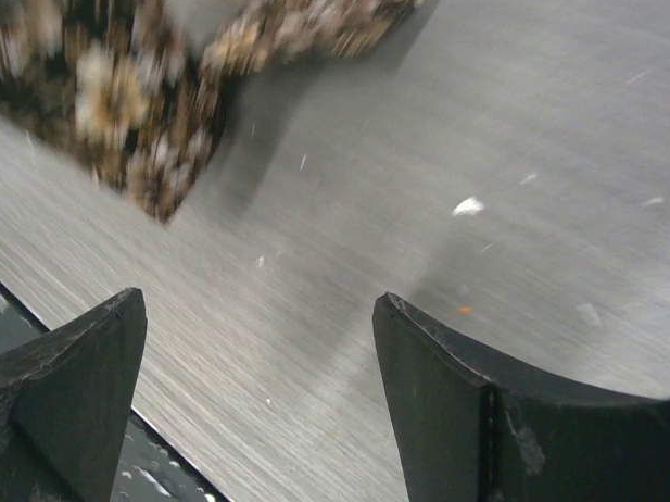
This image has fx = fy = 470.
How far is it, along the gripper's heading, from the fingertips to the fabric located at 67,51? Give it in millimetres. Around 77 millimetres forward.
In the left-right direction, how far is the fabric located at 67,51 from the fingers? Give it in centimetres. Estimate: 6.7 centimetres to the left.
